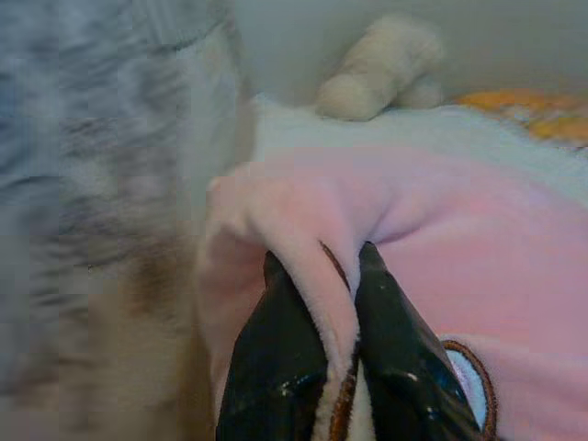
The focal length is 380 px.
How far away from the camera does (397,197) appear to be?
0.108 metres

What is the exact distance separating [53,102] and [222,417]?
221 millimetres

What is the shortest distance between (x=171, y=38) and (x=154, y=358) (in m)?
0.414

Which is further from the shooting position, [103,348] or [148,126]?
[148,126]

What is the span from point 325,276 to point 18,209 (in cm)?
16.9

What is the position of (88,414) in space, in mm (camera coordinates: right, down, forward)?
(-104, 95, 187)

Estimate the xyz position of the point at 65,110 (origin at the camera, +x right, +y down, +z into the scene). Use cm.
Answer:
(-13.7, -6.6, 22.1)

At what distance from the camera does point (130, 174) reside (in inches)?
11.55

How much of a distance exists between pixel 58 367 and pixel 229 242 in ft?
0.427

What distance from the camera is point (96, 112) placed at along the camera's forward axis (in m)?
0.258

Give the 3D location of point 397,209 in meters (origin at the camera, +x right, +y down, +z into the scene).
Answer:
(0.029, -0.004, 0.108)

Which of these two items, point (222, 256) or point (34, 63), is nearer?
point (222, 256)

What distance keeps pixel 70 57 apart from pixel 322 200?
0.239m

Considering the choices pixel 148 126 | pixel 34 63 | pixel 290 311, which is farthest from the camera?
pixel 148 126

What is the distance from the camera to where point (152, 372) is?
263mm

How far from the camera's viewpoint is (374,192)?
10.7 centimetres

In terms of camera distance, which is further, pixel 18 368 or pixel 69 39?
pixel 69 39

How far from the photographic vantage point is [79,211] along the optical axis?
0.692 feet

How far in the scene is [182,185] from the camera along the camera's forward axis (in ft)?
1.370

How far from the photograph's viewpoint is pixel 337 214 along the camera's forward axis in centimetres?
8.4

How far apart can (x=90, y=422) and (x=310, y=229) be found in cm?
18.4

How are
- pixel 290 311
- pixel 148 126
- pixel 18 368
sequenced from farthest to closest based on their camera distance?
pixel 148 126, pixel 18 368, pixel 290 311

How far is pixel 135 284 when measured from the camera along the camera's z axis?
262 mm
